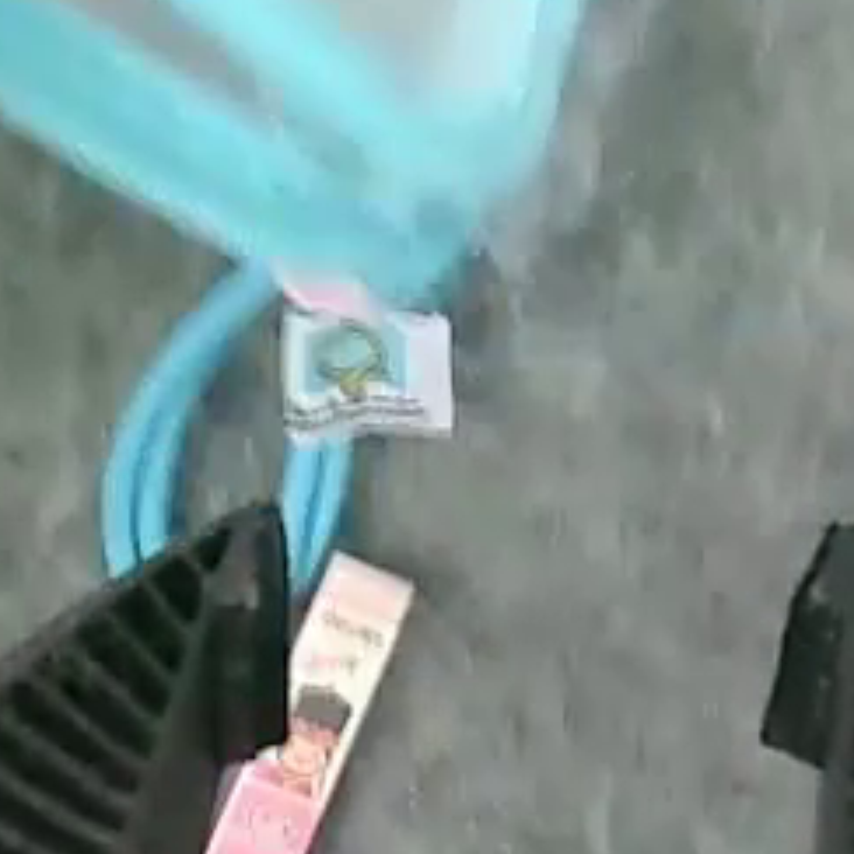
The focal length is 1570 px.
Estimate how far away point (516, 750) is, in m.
0.296
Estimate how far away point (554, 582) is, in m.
0.301
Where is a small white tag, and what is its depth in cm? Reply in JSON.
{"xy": [351, 372], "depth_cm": 29.6}
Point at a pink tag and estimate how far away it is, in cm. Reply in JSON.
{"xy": [281, 792], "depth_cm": 27.5}
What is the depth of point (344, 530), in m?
0.296
